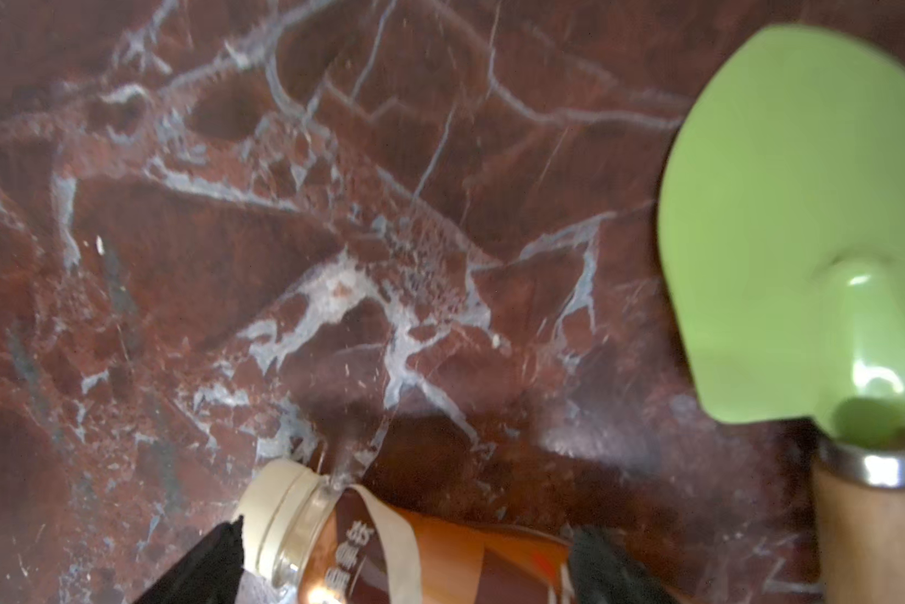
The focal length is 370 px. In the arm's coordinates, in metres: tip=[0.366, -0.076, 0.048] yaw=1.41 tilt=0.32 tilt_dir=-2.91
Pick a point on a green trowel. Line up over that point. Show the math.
Green trowel: pixel (800, 225)
Where the gripper would land: (418, 461)
Offset right in the picture: about 0.101 m
Offset up in the picture: about 0.076 m
Picture right, in the arm's axes = (cos(yaw), sin(yaw)) = (cos(1.41), sin(1.41)) = (0.160, 0.987)
Picture up, in the arm's axes = (-sin(yaw), cos(yaw)) = (-0.987, 0.160)
Move = offset right * picture right + offset up * picture up = 0.101 * (0.160, 0.987) + 0.076 * (-0.987, 0.160) = (-0.059, 0.112) m
Target = tip + move = (0.366, -0.076) + (-0.059, 0.112) = (0.307, 0.036) m
Distance to move = sqrt((-0.059)^2 + 0.112^2) = 0.127 m
Lined up before the move (within 0.02 m)? 0.127 >= 0.02, so no
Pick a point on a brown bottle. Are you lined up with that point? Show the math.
Brown bottle: pixel (429, 578)
Where the gripper would land: (418, 461)
Offset right in the picture: about 0.006 m
Offset up in the picture: about -0.013 m
Picture right, in the arm's axes = (cos(yaw), sin(yaw)) = (cos(1.41), sin(1.41)) = (0.160, 0.987)
Picture up, in the arm's axes = (-sin(yaw), cos(yaw)) = (-0.987, 0.160)
Move = offset right * picture right + offset up * picture up = 0.006 * (0.160, 0.987) + (-0.013) * (-0.987, 0.160) = (0.014, 0.004) m
Target = tip + move = (0.366, -0.076) + (0.014, 0.004) = (0.380, -0.072) m
Distance to move = sqrt(0.014^2 + 0.004^2) = 0.015 m
Lined up (within 0.02 m)? 0.015 < 0.02, so yes
